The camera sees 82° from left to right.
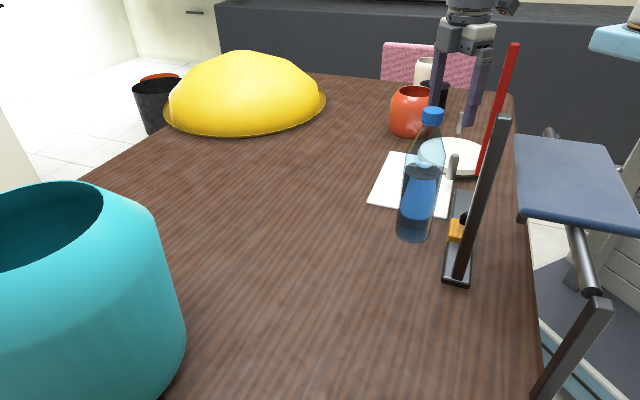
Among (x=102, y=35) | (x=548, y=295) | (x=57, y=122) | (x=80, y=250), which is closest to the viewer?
(x=80, y=250)

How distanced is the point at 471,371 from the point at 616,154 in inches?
100.44

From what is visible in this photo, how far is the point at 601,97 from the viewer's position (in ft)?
7.276

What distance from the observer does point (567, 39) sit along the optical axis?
211.9 centimetres

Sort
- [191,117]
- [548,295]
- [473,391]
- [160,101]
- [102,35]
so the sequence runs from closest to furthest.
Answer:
[473,391]
[191,117]
[548,295]
[160,101]
[102,35]

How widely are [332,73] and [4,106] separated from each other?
307.2 cm

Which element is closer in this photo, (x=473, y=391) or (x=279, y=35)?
(x=473, y=391)

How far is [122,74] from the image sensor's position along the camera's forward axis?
4.116 m

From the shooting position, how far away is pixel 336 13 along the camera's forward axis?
2492mm

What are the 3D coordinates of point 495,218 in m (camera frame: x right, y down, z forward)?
(0.382, 0.040, 0.801)

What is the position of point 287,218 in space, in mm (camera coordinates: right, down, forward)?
(-72, 41, 811)

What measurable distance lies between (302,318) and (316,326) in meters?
0.028

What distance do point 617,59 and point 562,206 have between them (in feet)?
7.583

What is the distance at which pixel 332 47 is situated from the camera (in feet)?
8.630

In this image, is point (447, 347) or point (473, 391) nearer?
point (473, 391)

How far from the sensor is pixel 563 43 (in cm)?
213.7

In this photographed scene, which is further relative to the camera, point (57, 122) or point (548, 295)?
point (57, 122)

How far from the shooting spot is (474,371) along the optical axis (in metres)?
0.525

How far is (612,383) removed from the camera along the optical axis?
3.395 feet

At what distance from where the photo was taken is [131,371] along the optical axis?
0.426m

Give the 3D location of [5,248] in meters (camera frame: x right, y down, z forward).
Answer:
(-0.411, 0.063, 0.480)

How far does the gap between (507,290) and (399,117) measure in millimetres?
604

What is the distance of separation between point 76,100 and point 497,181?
12.696 feet
